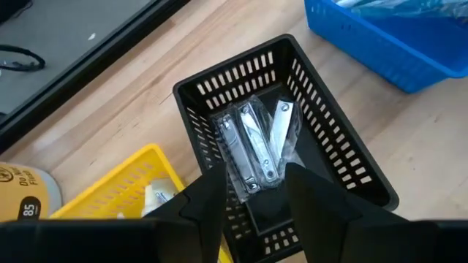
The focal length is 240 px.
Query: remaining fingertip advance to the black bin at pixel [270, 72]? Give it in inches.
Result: 5.4 in
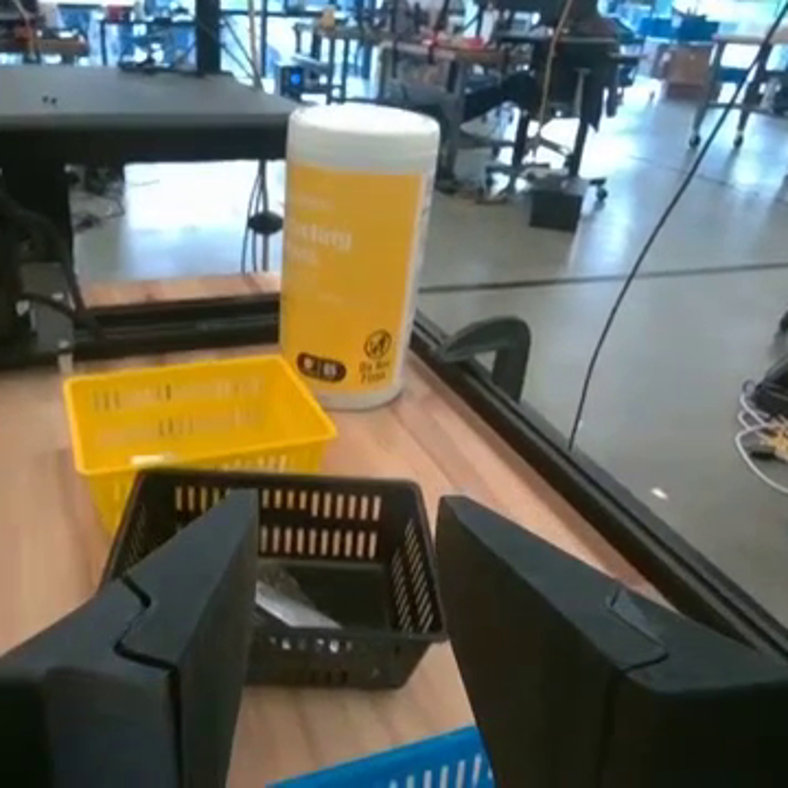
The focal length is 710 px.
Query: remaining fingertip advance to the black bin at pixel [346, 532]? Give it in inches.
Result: 10.1 in
